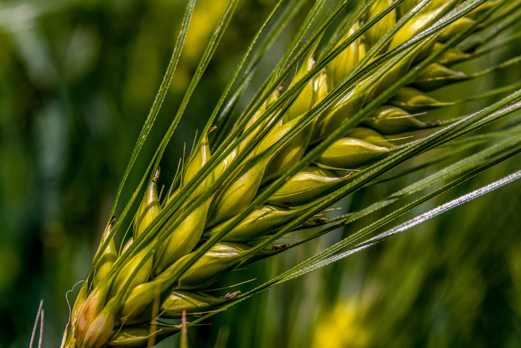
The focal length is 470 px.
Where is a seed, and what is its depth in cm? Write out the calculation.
Pixel: (190, 222)
Edge pixels: (160, 272), (206, 134)
Apparent span = sqrt((206 - 160)^2 + (272 - 134)^2) = 145 px
Actual span ≈ 1.1 cm
Depth = focal length * actual span / apparent span = 470 * 1.1 / 145 = 3.6 cm
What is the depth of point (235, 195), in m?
0.036
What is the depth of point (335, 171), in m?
0.042
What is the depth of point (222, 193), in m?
0.037
